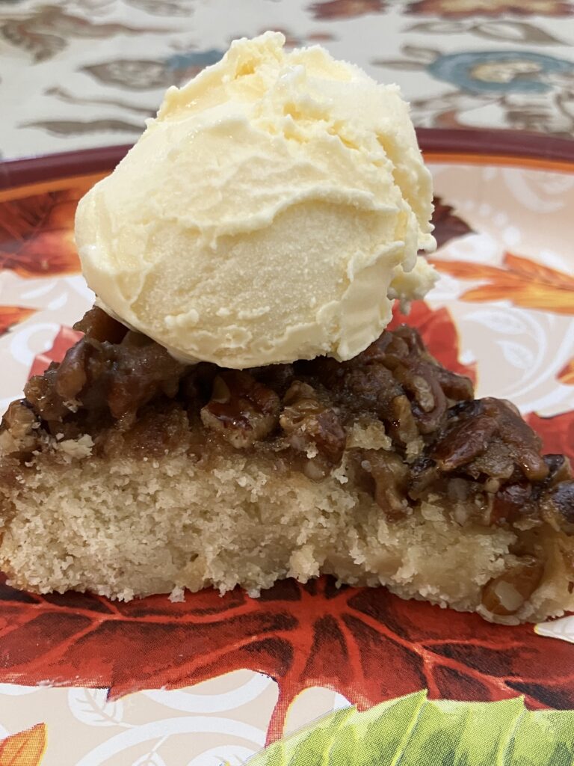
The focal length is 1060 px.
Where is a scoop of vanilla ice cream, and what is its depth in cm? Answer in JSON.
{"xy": [262, 213], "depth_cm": 17.3}
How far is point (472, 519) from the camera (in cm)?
18.9
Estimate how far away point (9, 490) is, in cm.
19.2
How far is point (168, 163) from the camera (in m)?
0.18
